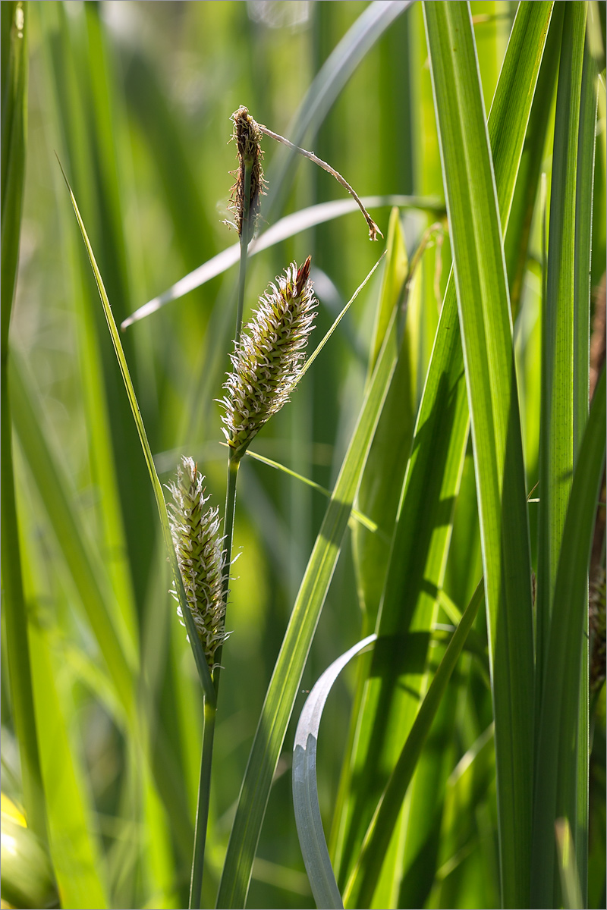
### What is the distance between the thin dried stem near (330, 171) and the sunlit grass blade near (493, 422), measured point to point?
4cm

